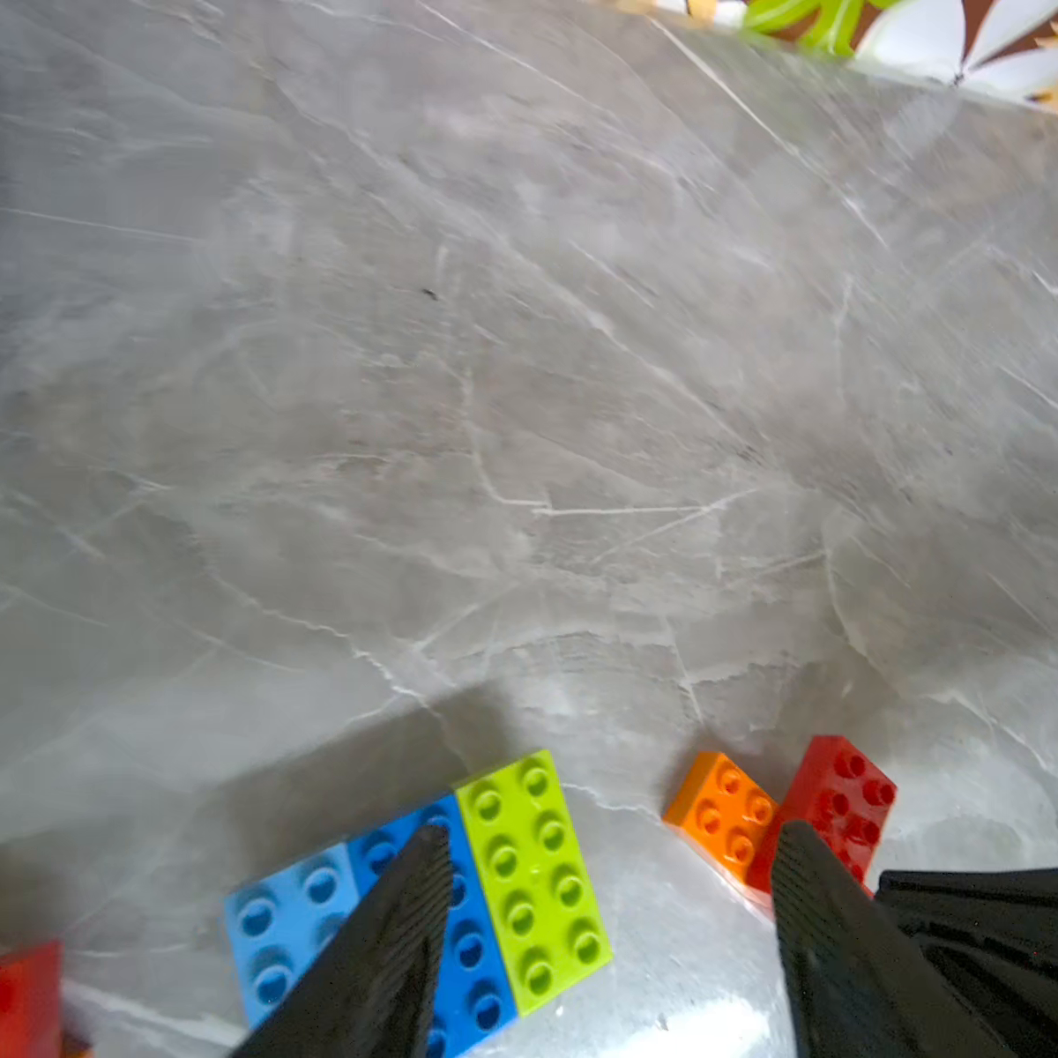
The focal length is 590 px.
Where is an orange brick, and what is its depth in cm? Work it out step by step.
Location: (718, 813)
Endpoints: (696, 850), (752, 781)
Size in pixels = sqrt((752 - 696)**2 + (850 - 781)**2) = 89 px
Physical size ~ 3.3 cm
Distance from the camera = focal length * physical size / size in pixels = 590 * 3.3 / 89 = 21.9 cm
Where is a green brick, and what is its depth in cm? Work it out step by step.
Location: (547, 923)
Endpoints: (485, 897), (585, 867)
Size in pixels = sqrt((585 - 485)**2 + (897 - 867)**2) = 104 px
Physical size ~ 3.2 cm
Distance from the camera = focal length * physical size / size in pixels = 590 * 3.2 / 104 = 18.2 cm
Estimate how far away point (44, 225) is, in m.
0.221
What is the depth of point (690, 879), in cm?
24.1
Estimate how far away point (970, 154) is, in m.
0.465
